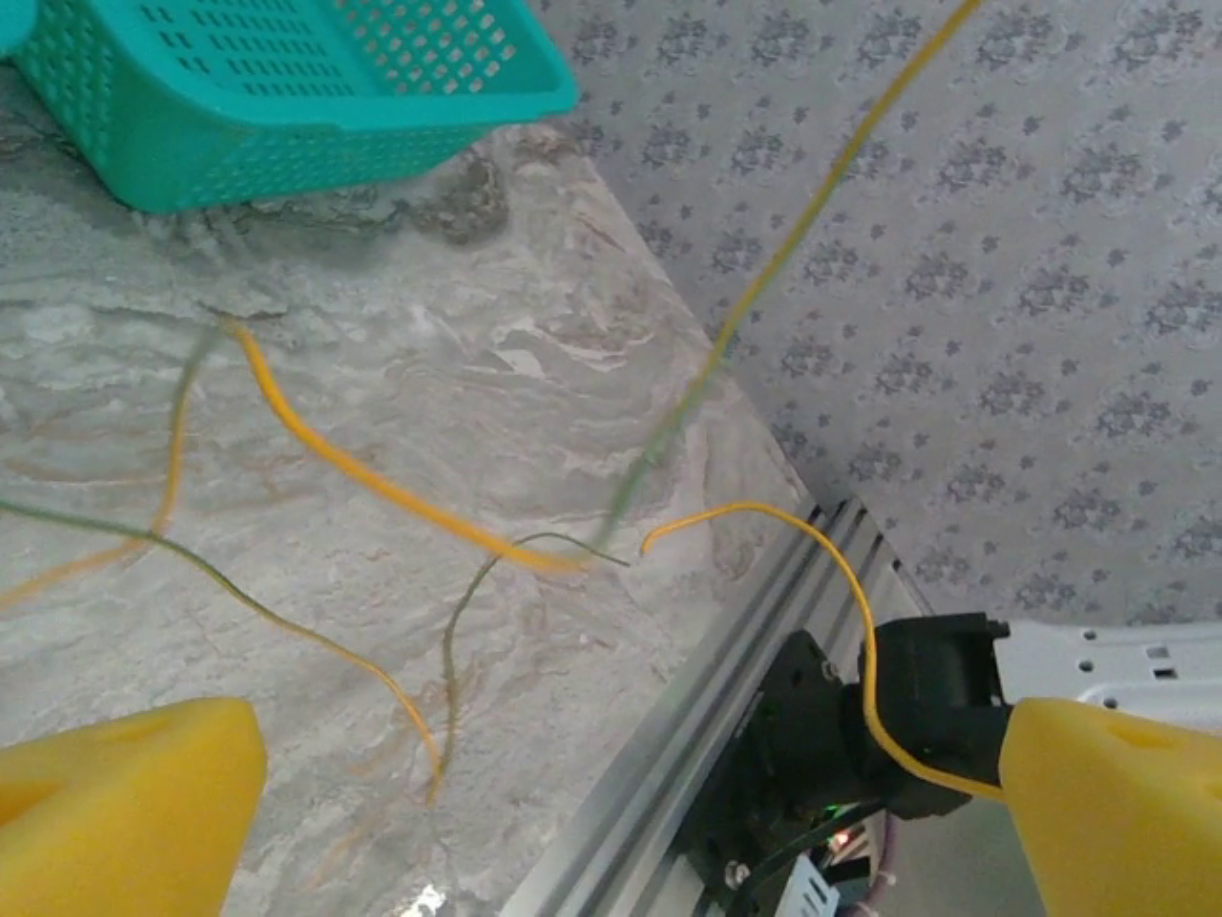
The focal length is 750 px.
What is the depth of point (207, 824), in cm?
8.4
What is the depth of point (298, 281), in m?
0.366
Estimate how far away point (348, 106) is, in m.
0.285
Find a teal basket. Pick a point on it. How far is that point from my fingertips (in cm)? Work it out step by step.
Where the fingertips would meet: pixel (630, 741), depth ≈ 9.3 cm
Teal basket: pixel (201, 104), depth ≈ 23.7 cm
Ahead = object depth − fingertip depth = 23.7 − 9.3 = 14.4 cm
Right of the fingertips ≈ -13.5 cm
Down from the fingertips ≈ -14.9 cm
Total distance = √(ahead² + right² + down²) = √(14.4² + (-13.5)² + (-14.9)²) = 24.7 cm
